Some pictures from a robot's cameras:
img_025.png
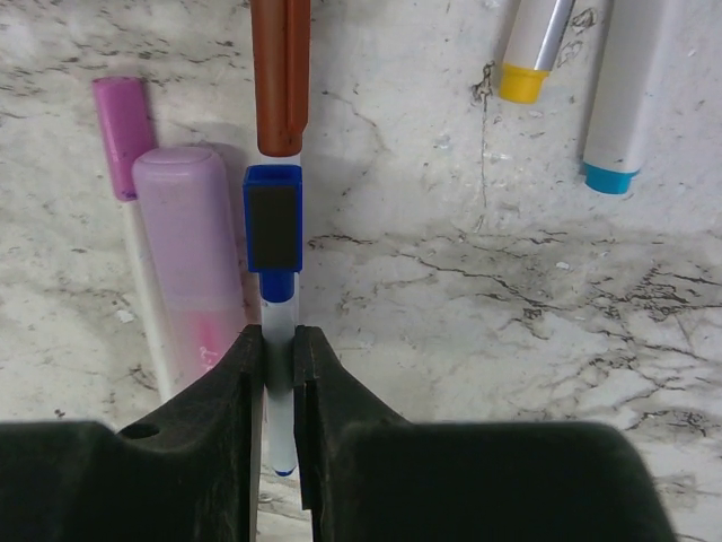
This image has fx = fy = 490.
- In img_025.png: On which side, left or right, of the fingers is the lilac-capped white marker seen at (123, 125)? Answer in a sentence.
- To reach the lilac-capped white marker seen at (123, 125), the hand has to go left.
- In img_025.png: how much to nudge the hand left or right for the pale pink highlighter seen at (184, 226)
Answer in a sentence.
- I need to move sideways to line up with the pale pink highlighter seen at (184, 226), and the move is 25 mm left.
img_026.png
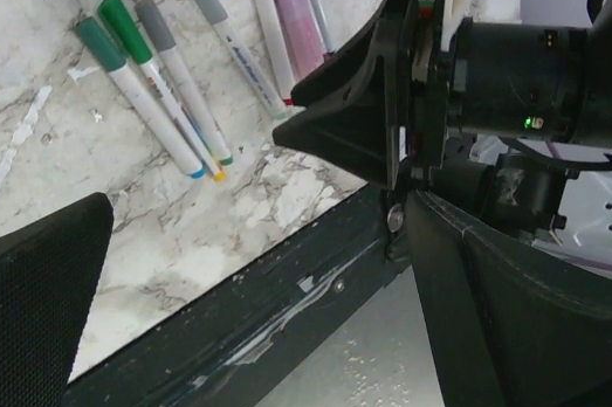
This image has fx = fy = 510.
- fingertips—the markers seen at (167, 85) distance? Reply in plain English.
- Distance from the fingertips to the markers seen at (167, 85): 180 mm.
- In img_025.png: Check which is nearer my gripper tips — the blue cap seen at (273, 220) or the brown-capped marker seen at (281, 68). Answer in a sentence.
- Between the blue cap seen at (273, 220) and the brown-capped marker seen at (281, 68), the end effector is closest to the blue cap.
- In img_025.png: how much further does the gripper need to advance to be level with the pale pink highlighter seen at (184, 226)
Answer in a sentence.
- Along the gripper's pointing direction, the pale pink highlighter seen at (184, 226) lies ahead of the fingertips by 11 mm.
